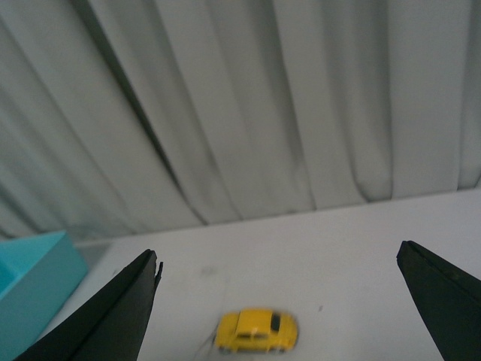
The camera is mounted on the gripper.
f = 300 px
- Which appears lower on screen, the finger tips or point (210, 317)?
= point (210, 317)
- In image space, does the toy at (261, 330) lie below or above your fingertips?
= below
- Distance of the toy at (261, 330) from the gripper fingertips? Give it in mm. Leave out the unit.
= 286
